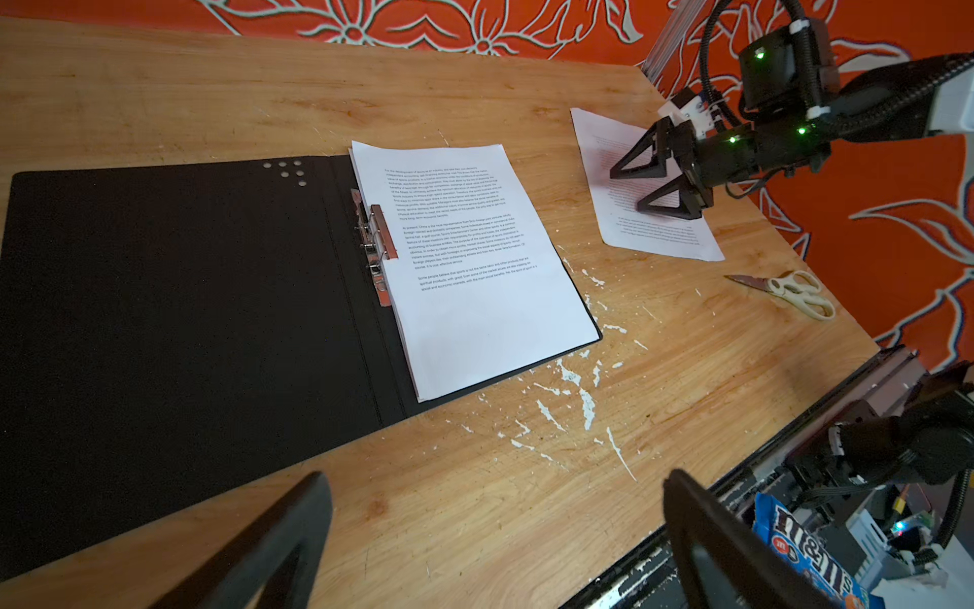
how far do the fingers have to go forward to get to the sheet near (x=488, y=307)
Close to 0.264 m.
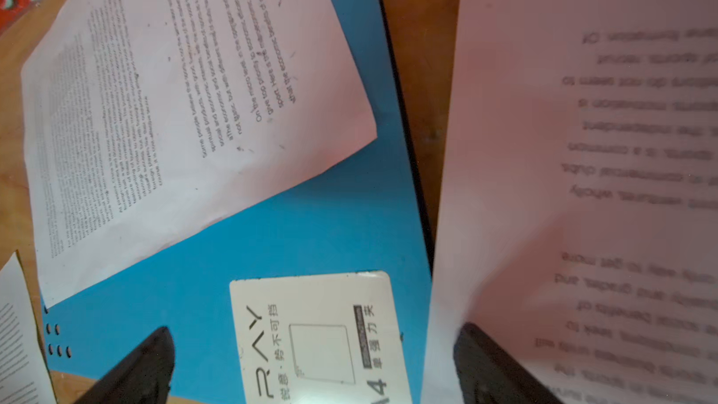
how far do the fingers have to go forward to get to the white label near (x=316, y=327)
Close to 0.022 m.
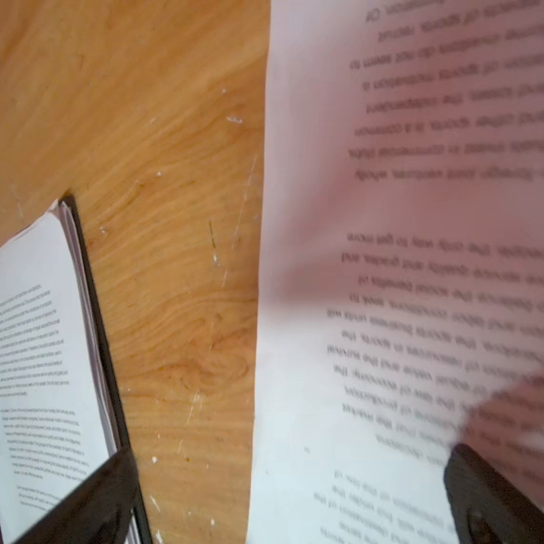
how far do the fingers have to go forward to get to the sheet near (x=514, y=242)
Close to 0.019 m.
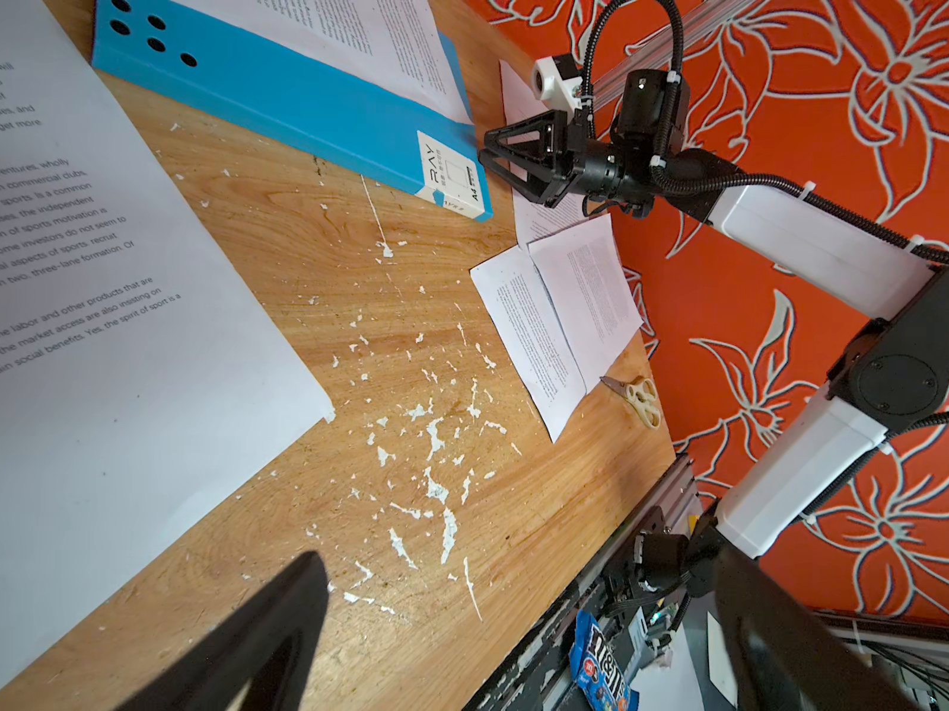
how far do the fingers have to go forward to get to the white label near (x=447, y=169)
Close to 0.378 m.
